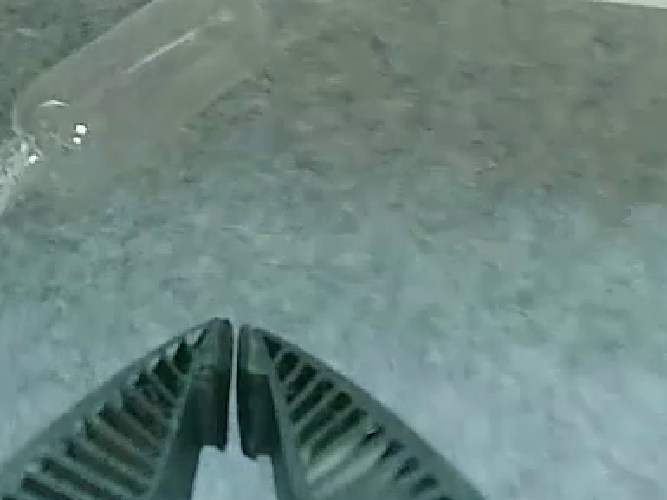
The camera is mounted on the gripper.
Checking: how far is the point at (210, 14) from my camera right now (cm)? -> Looks like 32.4 centimetres.
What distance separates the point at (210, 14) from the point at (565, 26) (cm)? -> That's roughly 15.4 centimetres.
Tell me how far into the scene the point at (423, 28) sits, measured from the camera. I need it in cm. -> Close to 33.2 centimetres.
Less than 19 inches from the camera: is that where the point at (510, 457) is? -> Yep
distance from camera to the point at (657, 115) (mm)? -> About 325 millimetres from the camera.
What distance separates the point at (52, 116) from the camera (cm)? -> That's 29.6 centimetres.
